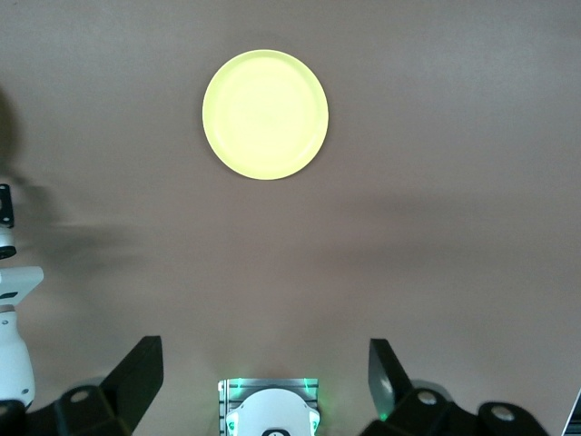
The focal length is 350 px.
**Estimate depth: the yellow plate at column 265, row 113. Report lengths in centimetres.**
52.5 centimetres

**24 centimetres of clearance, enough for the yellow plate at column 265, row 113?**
yes

